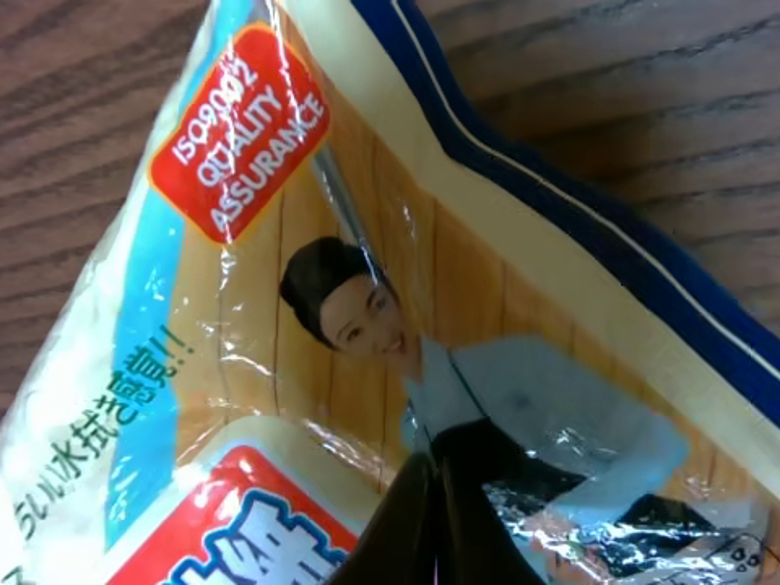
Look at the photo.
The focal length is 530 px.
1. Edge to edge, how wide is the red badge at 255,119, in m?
About 0.02 m
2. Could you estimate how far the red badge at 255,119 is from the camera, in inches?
About 4 in
